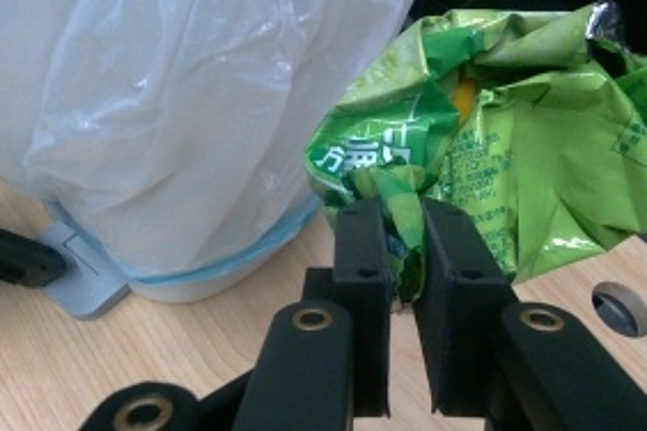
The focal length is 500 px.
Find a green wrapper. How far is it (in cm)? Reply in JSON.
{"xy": [599, 138], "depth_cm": 11.7}
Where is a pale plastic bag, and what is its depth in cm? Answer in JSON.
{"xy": [143, 67], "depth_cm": 15.3}
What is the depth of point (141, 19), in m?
0.143
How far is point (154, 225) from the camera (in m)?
0.228
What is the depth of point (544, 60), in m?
0.120
